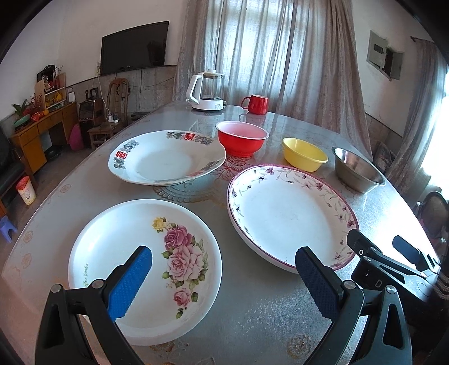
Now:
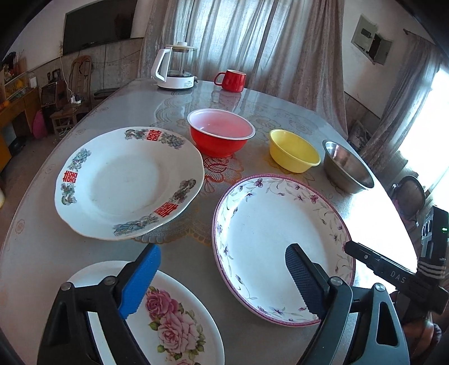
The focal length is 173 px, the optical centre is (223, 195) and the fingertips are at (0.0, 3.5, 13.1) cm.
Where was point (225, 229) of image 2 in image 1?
[239, 196]
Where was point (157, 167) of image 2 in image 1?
[190, 157]
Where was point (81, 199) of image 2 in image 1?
[129, 169]
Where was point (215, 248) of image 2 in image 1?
[229, 205]
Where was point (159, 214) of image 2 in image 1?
[189, 175]
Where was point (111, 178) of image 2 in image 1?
[153, 162]
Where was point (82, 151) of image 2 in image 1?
[132, 141]
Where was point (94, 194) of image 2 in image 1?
[139, 170]
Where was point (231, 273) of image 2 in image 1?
[240, 223]
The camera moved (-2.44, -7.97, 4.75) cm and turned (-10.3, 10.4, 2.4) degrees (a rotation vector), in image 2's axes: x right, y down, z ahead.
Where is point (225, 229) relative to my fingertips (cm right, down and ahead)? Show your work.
Match in image 1: (239, 196)
Lens distortion: small
Without the rotation = (239, 196) rotated by (10.3, -10.4, -2.4) degrees = (207, 164)
Parallax in y = 164 - 229 = -65 px
Pixels from centre = 164 - 195 = -31 px
Depth = (focal length × move down - pixels from centre × move ahead) / parallax = (173 × (-7.97) - (-31) × 4.75) / (-65) = (-1378.81 - (-147.25)) / (-65) = -1231.56 / (-65) = 18.9 cm
Right of the camera = (x - centre x) × depth / focal length = (225 - 223) × 18.9 / 173 = 0.2 cm
Down from the camera = (y - centre y) × depth / focal length = (229 - 195) × 18.9 / 173 = 3.7 cm
Offset = (right, down, depth) - fingertips = (0.2, 3.7, 18.9) - (0.0, 3.5, 13.1) = (0.2, 0.2, 5.8) cm
Between the fingers? no
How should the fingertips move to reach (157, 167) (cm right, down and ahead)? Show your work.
Match in image 1: (190, 157)
Lens distortion: small
Without the rotation = (190, 157) rotated by (10.3, -10.4, -2.4) degrees = (150, 122)
Parallax in y = 122 - 167 = -45 px
Pixels from centre = 122 - 195 = -73 px
Depth = (focal length × move down - pixels from centre × move ahead) / parallax = (173 × (-7.97) - (-73) × 4.75) / (-45) = (-1378.81 - (-346.75)) / (-45) = -1032.06 / (-45) = 22.9 cm
Right of the camera ≈ -9.3 cm
Down from the camera ≈ -4.0 cm
Offset = (right, down, depth) - fingertips = (-9.3, -4.0, 22.9) - (0.0, 3.5, 13.1) = (-9.3, -7.5, 9.8) cm
Between the fingers? no
